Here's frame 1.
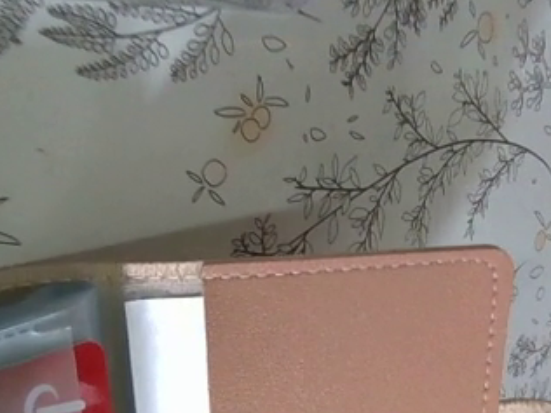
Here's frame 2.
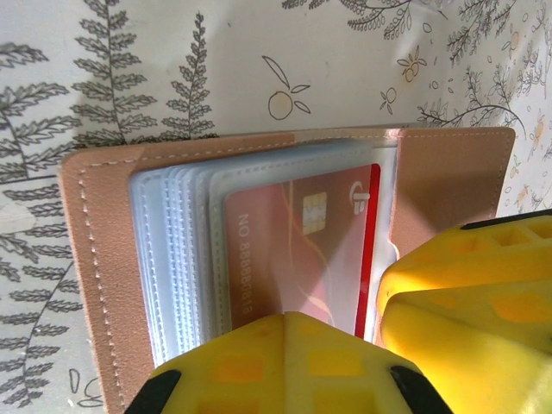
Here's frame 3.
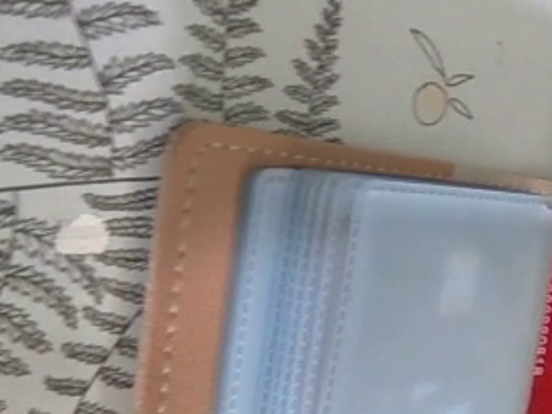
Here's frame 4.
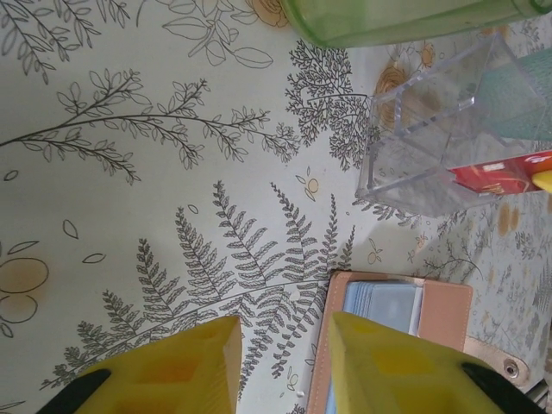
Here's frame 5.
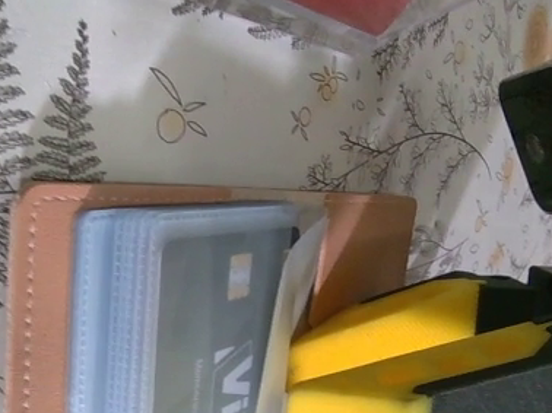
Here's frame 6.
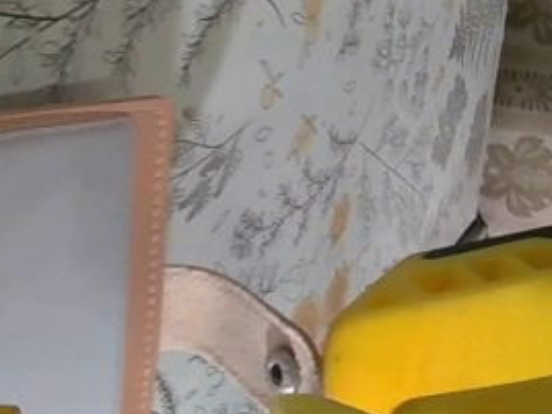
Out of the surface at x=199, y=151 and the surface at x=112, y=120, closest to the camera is the surface at x=112, y=120.
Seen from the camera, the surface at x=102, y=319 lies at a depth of 6.9 in.
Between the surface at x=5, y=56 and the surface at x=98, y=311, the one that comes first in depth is the surface at x=5, y=56.
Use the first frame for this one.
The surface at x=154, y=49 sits 5.1 in from the camera.
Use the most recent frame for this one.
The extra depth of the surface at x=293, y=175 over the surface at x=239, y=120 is 1.9 in.
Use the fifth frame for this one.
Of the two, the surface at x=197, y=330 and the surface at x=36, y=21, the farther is the surface at x=197, y=330.
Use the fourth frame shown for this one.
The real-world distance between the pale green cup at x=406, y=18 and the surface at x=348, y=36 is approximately 1.2 in.
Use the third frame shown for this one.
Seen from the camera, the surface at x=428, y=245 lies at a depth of 4.8 in.
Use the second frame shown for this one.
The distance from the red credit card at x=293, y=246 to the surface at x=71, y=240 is 2.0 in.
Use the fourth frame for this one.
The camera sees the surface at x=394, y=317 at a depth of 8.4 in.
